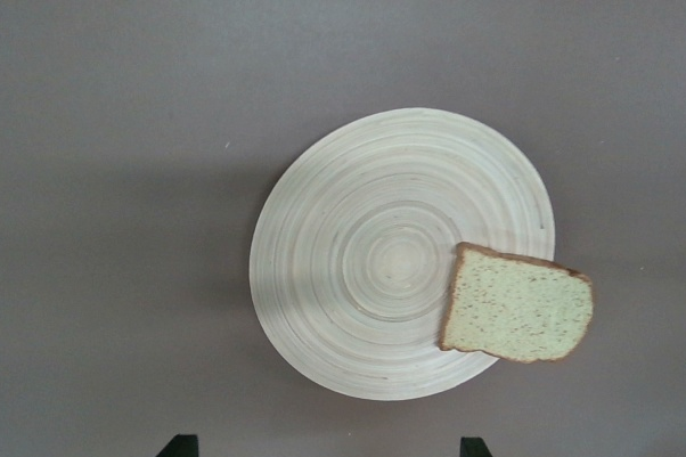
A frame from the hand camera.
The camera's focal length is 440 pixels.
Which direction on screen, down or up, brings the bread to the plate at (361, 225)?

up

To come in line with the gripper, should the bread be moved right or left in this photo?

left

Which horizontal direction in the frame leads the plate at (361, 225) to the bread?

right

